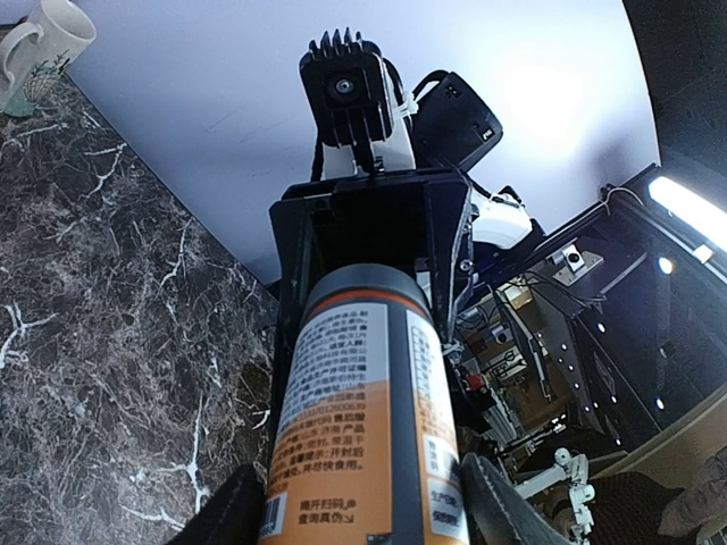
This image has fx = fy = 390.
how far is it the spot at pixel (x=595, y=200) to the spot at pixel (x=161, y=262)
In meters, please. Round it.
Approx. 0.89 meters
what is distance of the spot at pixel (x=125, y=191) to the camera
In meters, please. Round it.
Approx. 0.49 meters
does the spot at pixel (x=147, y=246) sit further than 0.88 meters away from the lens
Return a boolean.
False
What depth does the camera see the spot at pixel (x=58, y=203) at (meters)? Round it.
Approx. 0.36 meters
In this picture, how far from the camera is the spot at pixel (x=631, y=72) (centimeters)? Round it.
Approx. 61 centimeters
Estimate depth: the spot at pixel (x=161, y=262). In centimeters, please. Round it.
Approx. 49 centimeters
